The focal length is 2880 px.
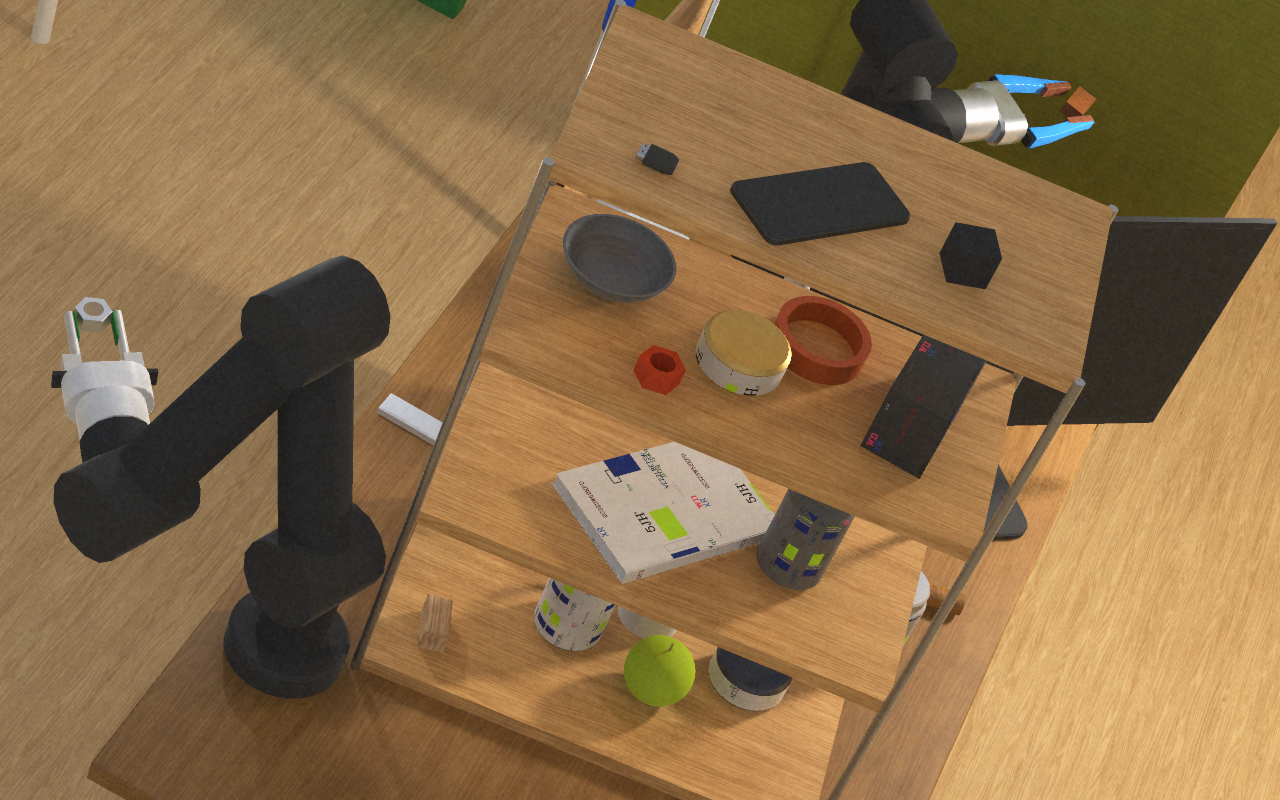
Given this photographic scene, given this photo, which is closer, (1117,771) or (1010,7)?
(1010,7)

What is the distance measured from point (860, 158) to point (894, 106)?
0.549 m

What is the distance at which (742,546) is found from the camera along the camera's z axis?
284.2 centimetres

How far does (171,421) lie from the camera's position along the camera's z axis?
267.0cm

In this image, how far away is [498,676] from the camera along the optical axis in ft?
9.622

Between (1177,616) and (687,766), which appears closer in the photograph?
(687,766)

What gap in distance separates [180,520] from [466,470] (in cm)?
27.9

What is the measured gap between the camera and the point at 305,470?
106.20 inches

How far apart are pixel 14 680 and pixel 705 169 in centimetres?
142.5

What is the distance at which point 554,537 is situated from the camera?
2.775 meters

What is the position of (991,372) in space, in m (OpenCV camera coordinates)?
(0.341, -0.027, 2.791)

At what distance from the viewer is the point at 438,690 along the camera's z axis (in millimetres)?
2900

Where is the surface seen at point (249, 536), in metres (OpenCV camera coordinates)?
(-0.516, 0.180, 3.809)

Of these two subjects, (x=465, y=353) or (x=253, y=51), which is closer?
(x=465, y=353)

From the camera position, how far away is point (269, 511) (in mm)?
3850

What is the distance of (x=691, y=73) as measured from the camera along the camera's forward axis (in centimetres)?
259.2

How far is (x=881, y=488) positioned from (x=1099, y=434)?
76.14 inches
